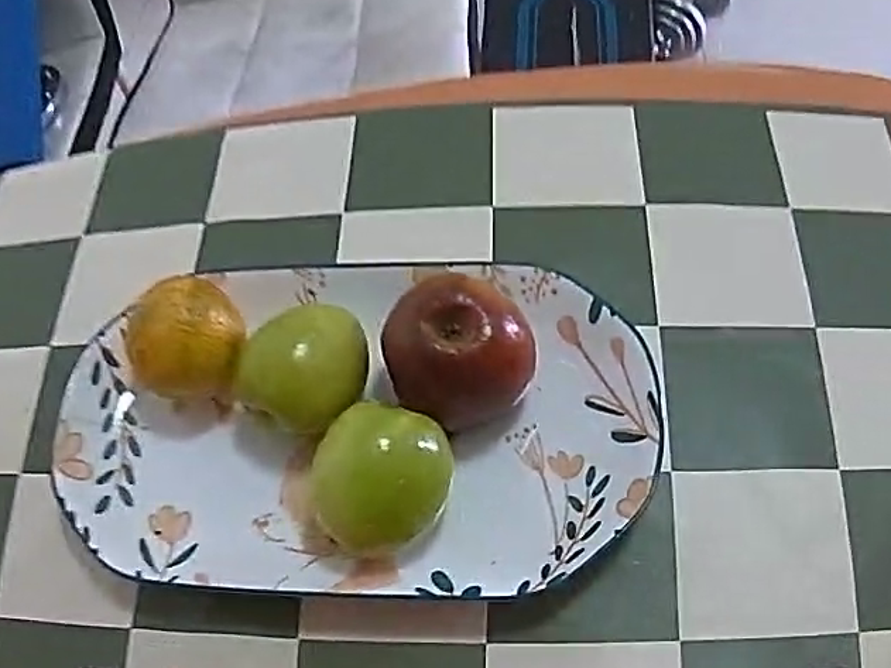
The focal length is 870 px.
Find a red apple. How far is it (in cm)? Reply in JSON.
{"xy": [453, 339], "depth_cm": 35.2}
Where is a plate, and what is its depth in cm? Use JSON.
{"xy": [171, 492], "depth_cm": 39.5}
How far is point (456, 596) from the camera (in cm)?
34.1
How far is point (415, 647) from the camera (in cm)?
36.3
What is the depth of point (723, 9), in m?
1.495
